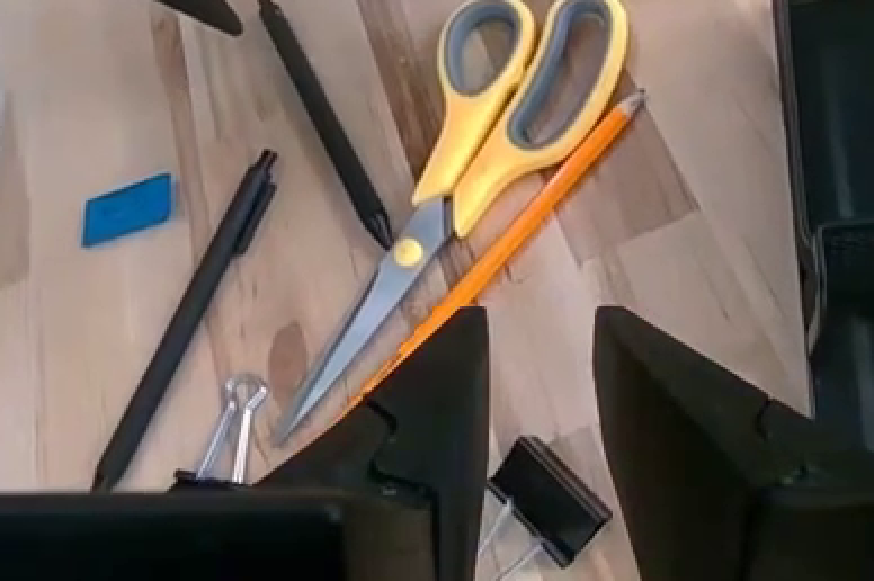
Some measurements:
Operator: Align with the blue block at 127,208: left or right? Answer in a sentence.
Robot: Relative to my fingers, the blue block at 127,208 is on my left.
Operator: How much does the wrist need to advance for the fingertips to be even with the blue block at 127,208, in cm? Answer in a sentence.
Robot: Along the tool axis, the blue block at 127,208 sits beyond the tool tip by 19.3 cm.
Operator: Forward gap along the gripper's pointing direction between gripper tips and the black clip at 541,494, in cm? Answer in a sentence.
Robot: The forward distance from the fingertips along the tool axis to the black clip at 541,494 is 7.1 cm.
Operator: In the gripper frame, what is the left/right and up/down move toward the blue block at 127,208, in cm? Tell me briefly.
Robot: Go 16.1 cm to the left and 5.3 cm down.
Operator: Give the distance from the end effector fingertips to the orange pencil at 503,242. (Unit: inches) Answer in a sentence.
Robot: The straight-line distance between the gripper tips and the orange pencil at 503,242 is 5.4 in.
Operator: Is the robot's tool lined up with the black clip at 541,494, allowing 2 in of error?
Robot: Nope
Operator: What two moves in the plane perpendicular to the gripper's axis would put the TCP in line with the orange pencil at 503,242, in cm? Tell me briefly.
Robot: You'd move 0.4 cm to the left and 4.1 cm down.
